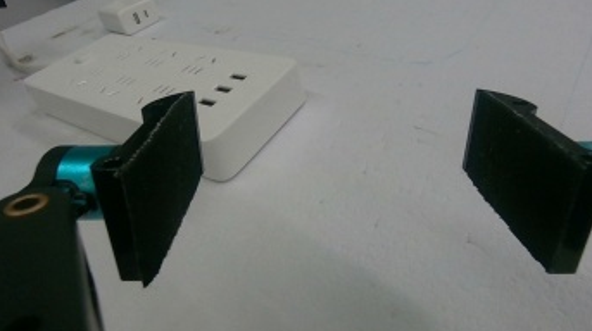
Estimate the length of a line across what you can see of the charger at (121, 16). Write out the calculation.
Physical size ≈ 6.5 cm
Endpoints: (99, 16), (159, 16)
Size in the image = 159 − 99 = 60 px
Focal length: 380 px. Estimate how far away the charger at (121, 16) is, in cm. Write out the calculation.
Depth = focal length × physical size / size in the image = 380 × 6.5 / 60 = 41.2 cm
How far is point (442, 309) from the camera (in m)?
0.13
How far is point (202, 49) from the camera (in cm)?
27.3
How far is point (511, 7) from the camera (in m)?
0.30
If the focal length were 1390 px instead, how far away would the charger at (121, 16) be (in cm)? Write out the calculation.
Depth = focal length × physical size / size in the image = 1390 × 6.5 / 60 = 150.6 cm
